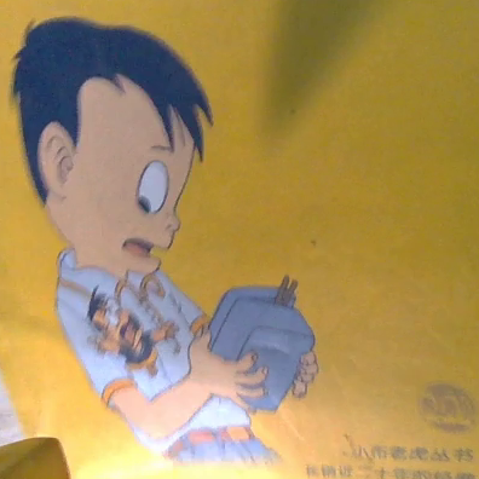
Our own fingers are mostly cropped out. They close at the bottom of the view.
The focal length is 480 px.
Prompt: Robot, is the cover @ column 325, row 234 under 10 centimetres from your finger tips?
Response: Yes

